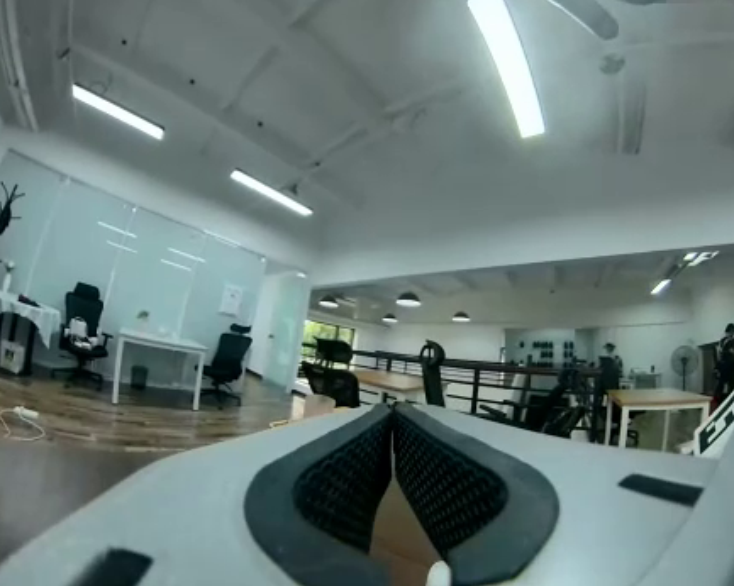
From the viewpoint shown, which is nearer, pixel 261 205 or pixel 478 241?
pixel 478 241

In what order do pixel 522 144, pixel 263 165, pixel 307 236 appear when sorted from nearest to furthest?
pixel 522 144 < pixel 263 165 < pixel 307 236

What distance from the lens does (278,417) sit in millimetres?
3005

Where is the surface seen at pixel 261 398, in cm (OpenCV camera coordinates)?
(-160.9, 162.7, 366.3)

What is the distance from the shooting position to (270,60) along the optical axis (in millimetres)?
2019

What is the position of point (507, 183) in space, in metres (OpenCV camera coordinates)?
(1.735, -1.347, 2.727)

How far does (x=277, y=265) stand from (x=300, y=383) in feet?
7.724

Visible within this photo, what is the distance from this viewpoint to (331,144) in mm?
3177

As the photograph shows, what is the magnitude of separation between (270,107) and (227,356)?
3.352 metres

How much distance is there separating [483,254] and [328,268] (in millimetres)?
2788

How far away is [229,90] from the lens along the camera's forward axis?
239.5cm

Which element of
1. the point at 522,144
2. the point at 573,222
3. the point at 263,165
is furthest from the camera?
the point at 263,165

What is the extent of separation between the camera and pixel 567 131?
212.2 centimetres

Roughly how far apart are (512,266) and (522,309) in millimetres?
2340

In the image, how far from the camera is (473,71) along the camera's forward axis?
1.866 metres

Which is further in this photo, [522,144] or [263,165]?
[263,165]

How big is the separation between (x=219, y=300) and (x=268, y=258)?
1097 millimetres

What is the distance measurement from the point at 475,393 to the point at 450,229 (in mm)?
2029

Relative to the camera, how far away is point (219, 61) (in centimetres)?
199.1

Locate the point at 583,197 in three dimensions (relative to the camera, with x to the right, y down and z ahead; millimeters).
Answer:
(2333, -1012, 2102)

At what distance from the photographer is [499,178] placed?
9.234 feet

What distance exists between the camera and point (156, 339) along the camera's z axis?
2.381 meters

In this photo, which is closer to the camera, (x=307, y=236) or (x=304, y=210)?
(x=304, y=210)
